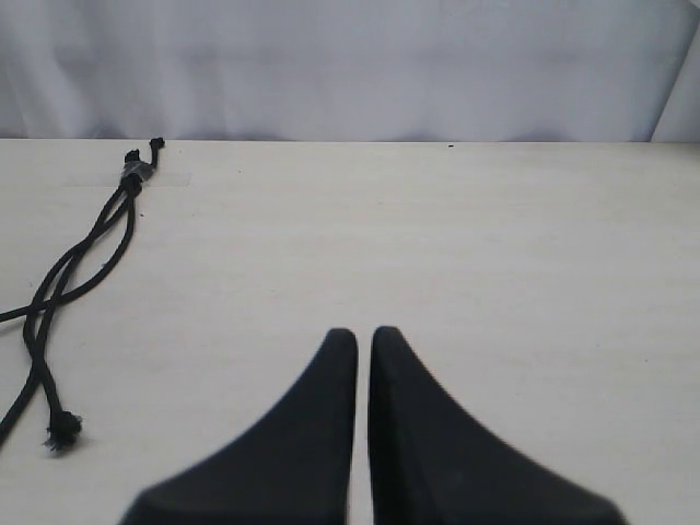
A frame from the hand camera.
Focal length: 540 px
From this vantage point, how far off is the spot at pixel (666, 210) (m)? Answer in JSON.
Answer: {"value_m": 0.587}
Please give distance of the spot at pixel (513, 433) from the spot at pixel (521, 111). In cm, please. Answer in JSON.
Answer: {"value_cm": 48.0}
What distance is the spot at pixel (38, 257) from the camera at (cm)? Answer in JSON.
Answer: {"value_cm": 49.9}
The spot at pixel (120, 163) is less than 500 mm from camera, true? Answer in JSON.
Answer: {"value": false}
